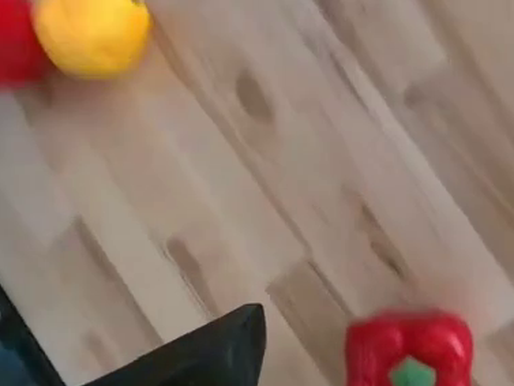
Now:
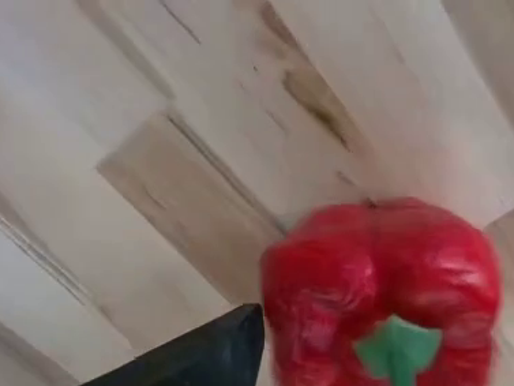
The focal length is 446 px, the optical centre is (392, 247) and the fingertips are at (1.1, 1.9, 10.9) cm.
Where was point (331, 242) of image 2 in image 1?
[380, 320]
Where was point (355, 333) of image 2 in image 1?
[389, 368]
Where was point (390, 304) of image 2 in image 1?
[408, 353]
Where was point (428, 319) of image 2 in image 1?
[429, 362]
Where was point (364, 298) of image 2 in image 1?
[395, 349]
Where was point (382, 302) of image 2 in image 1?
[404, 351]
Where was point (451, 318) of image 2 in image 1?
[442, 363]
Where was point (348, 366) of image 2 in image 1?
[385, 385]
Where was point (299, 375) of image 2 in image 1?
out of view
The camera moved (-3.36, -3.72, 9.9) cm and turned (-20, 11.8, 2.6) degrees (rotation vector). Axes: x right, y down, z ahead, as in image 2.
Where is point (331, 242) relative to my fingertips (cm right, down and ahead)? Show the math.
Same point in image 1: (380, 320)
Lens distortion: small
Corrected for the turn = (380, 320) rotated by (20, -11.8, -2.6) degrees = (285, 165)
Parallax in y = 165 − 242 = -77 px
Pixels from centre = 165 − 247 = -82 px
Depth = (focal length × move down − pixels from centre × move ahead) / parallax = (446 × (-3.72) − (-82) × 9.9) / (-77) = (-1659.12 − (-811.8)) / (-77) = -847.32 / (-77) = 11.0 cm
Right of the camera = (x − centre x) × depth / focal length = (331 − 392) × 11.0 / 446 = -1.5 cm
Down from the camera = (y − centre y) × depth / focal length = (242 − 247) × 11.0 / 446 = -0.1 cm
Offset = (right, down, depth) − fingertips = (-1.5, -0.1, 11.0) − (1.1, 1.9, 10.9) = (-2.6, -2.0, 0.1) cm
Between the fingers? no
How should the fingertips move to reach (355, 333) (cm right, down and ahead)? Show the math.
Same point in image 1: (389, 368)
Lens distortion: small
Corrected for the turn = (389, 368) rotated by (20, -11.8, -2.6) degrees = (298, 212)
Parallax in y = 212 − 333 = -121 px
Pixels from centre = 212 − 247 = -35 px
Depth = (focal length × move down − pixels from centre × move ahead) / parallax = (446 × (-3.72) − (-35) × 9.9) / (-121) = (-1659.12 − (-346.5)) / (-121) = -1312.62 / (-121) = 10.8 cm
Right of the camera = (x − centre x) × depth / focal length = (355 − 392) × 10.8 / 446 = -0.9 cm
Down from the camera = (y − centre y) × depth / focal length = (333 − 247) × 10.8 / 446 = 2.1 cm
Offset = (right, down, depth) − fingertips = (-0.9, 2.1, 10.8) − (1.1, 1.9, 10.9) = (-2.0, 0.2, -0.1) cm
Between the fingers? yes
